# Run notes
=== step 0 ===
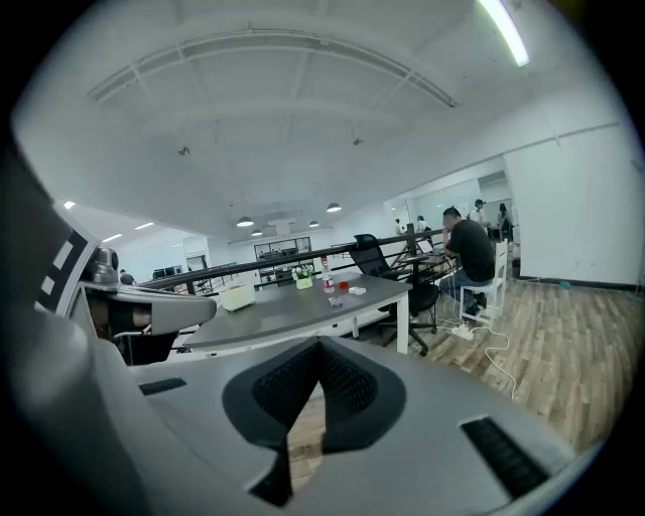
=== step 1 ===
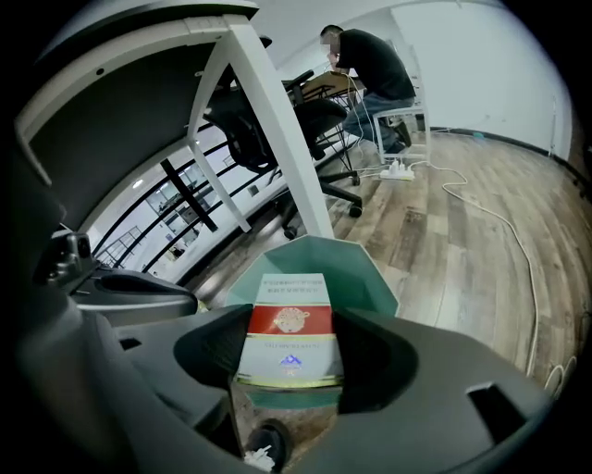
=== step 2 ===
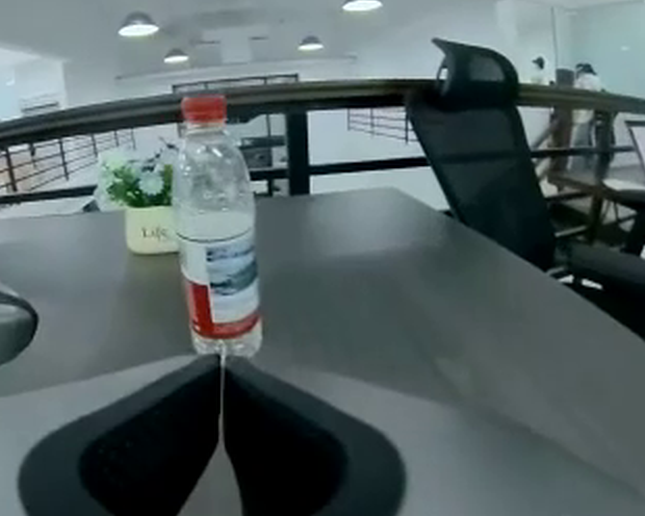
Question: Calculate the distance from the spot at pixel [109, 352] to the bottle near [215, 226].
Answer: ~0.18 m

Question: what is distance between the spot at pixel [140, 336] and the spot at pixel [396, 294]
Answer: My estimate is 0.28 m.

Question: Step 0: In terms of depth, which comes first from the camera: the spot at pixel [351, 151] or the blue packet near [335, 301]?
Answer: I'd say the blue packet near [335, 301].

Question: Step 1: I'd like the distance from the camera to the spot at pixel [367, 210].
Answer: Close to 0.64 m.

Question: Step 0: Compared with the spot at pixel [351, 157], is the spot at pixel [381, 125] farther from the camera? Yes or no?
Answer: No.

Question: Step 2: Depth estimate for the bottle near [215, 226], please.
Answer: 0.19 m, roughly.

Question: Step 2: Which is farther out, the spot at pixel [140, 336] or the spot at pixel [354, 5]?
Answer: The spot at pixel [354, 5] is more distant.

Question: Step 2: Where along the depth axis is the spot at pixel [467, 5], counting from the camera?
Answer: Looks like 3.05 m.

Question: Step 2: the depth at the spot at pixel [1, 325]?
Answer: It's 0.08 m away.

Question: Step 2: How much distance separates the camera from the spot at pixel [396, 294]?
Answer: I'd estimate 0.37 m.

